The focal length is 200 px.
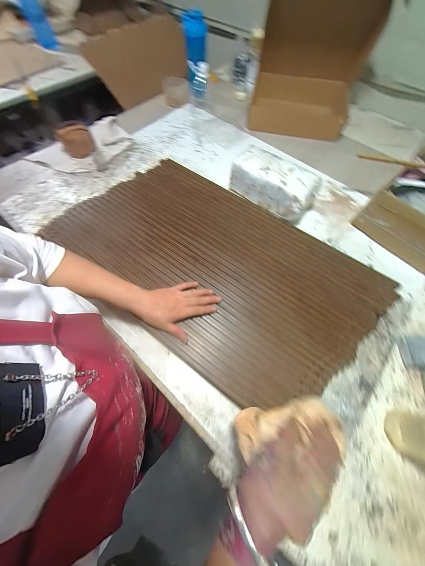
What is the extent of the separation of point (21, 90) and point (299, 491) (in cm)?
180.2

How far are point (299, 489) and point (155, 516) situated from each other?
132.5 cm

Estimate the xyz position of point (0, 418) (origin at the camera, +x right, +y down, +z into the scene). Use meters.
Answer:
(-0.152, 0.097, 0.140)

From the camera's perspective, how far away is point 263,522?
0.580ft

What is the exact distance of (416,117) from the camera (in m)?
0.87

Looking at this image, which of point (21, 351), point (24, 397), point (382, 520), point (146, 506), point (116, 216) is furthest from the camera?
point (146, 506)

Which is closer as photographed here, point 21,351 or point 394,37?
point 21,351

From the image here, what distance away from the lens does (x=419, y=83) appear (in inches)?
33.29

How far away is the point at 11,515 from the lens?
0.417 ft

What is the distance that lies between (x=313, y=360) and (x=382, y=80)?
1.26 m

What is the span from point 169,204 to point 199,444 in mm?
1221

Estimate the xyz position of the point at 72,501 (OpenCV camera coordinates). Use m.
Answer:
(-0.112, 0.175, 0.157)

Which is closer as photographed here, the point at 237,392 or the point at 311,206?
the point at 237,392

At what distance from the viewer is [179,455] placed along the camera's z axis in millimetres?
1075

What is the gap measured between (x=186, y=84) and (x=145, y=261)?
95.4cm

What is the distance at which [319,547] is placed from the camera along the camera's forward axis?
12.79 inches

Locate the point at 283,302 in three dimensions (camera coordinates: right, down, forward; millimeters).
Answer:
(162, 45, 447)

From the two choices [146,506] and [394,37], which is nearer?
[394,37]

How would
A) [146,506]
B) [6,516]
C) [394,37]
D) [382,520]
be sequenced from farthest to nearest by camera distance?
1. [146,506]
2. [394,37]
3. [382,520]
4. [6,516]

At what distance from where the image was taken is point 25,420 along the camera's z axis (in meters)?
0.15

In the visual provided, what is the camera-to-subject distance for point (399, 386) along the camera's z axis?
0.44 metres

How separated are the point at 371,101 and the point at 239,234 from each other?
102.9cm

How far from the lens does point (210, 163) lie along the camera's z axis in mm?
727
